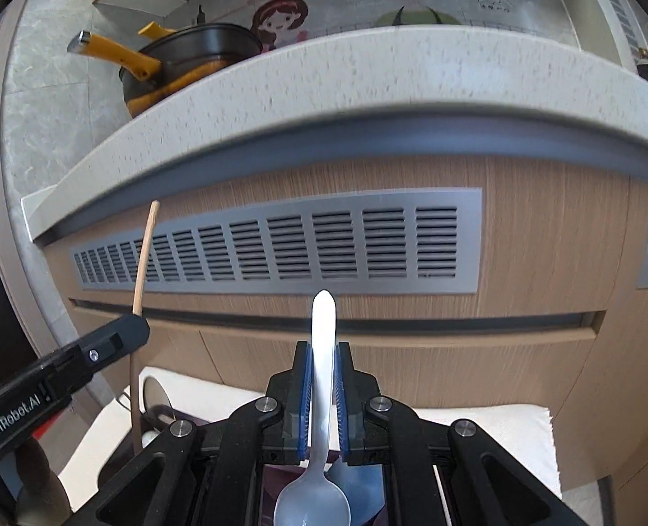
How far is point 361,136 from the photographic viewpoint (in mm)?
171

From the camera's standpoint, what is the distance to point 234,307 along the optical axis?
260 mm

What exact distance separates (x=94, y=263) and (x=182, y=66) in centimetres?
35.0

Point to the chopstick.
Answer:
(142,265)

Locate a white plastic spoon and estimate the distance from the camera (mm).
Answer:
[322, 332], 124 mm

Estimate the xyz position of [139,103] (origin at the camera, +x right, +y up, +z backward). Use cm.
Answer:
(-33.7, 30.1, -36.7)

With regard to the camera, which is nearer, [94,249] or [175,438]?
[175,438]

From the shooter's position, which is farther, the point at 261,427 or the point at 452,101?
the point at 452,101

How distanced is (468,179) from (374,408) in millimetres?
155

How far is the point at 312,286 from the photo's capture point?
22.6 cm

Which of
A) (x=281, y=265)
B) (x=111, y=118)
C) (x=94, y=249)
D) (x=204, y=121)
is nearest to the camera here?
(x=204, y=121)

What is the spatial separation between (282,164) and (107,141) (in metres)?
0.194

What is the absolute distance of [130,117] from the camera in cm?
61.2

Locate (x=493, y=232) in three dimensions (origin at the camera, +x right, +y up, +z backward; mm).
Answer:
(119, 23, -169)

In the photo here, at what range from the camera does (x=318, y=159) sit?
18.5cm

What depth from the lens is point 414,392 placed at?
242mm

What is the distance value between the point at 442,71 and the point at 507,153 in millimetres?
70

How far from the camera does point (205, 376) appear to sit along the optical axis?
0.334m

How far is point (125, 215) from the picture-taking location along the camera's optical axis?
0.258 m
